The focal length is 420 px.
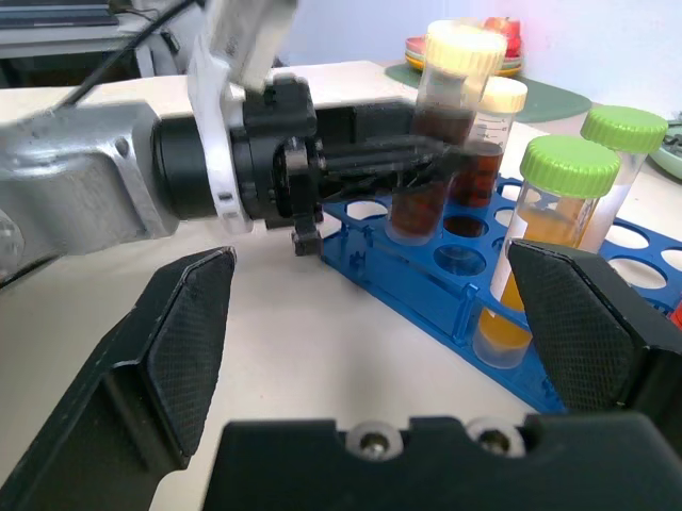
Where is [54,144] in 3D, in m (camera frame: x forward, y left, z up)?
(0.155, 0.104, 0.041)

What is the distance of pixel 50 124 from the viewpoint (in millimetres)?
168

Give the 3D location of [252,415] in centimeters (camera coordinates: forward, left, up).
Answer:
(19.0, 3.9, -7.3)

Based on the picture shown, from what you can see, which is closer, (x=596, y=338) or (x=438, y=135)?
(x=596, y=338)

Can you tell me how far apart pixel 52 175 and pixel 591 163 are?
0.194 metres

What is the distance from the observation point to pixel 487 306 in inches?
7.64

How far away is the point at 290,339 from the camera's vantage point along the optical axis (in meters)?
0.229

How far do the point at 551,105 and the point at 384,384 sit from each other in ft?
1.754

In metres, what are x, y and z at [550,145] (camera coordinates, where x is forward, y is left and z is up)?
(0.163, -0.082, 0.042)

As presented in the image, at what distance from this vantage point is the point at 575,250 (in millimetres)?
86

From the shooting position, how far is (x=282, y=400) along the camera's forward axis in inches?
7.78

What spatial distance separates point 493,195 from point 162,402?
0.251 metres

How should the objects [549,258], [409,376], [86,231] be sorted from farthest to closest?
[409,376]
[86,231]
[549,258]

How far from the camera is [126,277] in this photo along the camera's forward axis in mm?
261

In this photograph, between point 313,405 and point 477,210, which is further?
point 477,210

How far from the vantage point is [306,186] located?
0.536ft

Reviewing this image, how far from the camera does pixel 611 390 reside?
0.218 feet

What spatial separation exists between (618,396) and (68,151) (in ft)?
0.582

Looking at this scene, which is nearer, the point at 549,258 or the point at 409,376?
the point at 549,258

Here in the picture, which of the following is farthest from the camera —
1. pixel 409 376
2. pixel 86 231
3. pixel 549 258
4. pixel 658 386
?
pixel 409 376

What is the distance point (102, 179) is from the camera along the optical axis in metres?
0.160

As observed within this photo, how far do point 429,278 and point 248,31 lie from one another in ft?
0.454

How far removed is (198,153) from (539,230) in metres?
0.141
